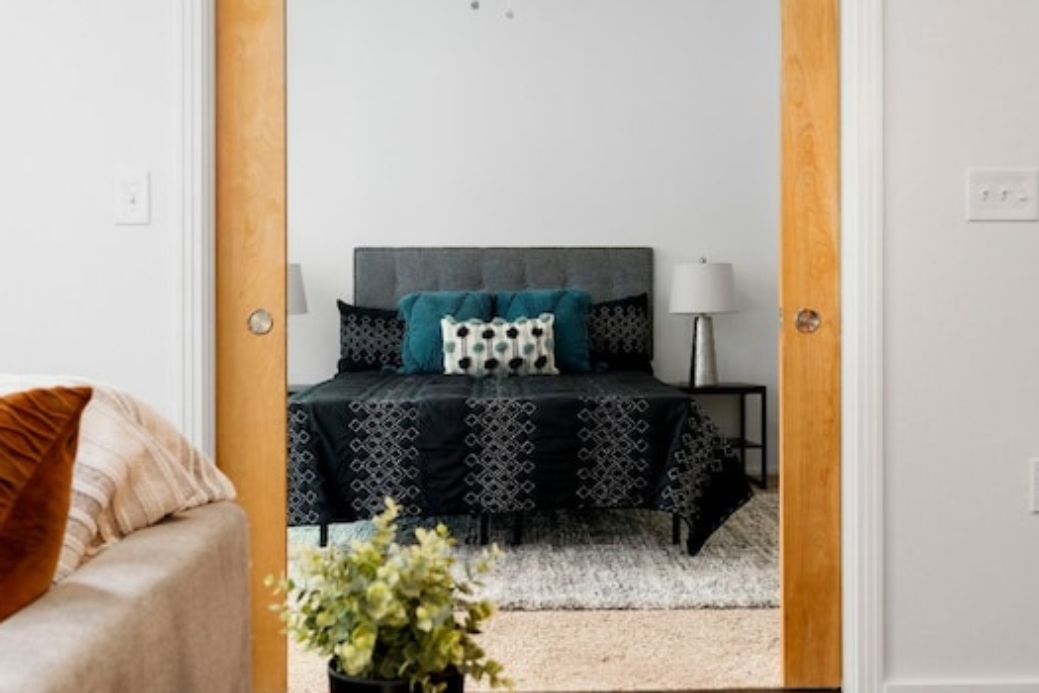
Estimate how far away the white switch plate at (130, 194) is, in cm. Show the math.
Endpoints: (132, 170), (132, 225)
Real span ~ 12.5 cm
Span in the image = 225 - 170 = 55 px
Focal length ~ 1050 px
Distance from the camera = focal length * real span / span in the image = 1050 * 12.5 / 55 = 238.6 cm
